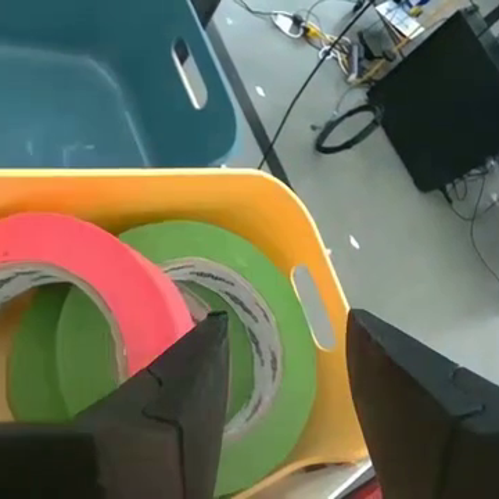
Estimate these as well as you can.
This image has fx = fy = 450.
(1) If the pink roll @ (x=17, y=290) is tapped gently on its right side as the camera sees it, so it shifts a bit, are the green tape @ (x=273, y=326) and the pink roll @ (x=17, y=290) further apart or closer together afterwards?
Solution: further apart
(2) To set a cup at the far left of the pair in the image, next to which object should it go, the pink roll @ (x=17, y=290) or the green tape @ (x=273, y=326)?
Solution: the pink roll
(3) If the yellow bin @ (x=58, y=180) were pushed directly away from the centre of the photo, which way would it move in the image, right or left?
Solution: left
